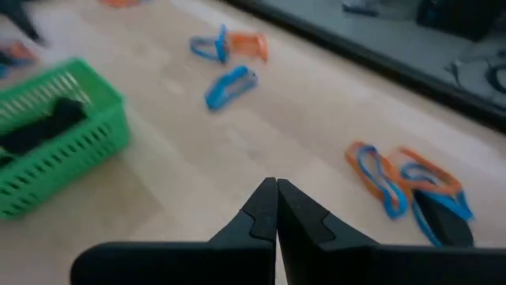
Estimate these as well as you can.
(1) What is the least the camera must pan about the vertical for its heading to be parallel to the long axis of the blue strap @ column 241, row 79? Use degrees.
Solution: 48
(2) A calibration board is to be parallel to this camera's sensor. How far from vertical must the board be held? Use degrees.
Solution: 52
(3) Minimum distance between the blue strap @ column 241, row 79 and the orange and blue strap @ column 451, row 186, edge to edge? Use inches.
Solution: 7
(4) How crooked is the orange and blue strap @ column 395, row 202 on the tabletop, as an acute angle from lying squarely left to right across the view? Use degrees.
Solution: 76
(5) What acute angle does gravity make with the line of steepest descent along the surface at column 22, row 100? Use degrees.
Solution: 10
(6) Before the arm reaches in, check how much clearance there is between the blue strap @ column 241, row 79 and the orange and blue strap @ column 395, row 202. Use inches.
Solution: 6
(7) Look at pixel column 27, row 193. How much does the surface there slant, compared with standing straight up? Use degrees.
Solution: 10
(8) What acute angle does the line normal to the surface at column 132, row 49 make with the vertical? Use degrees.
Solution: 0
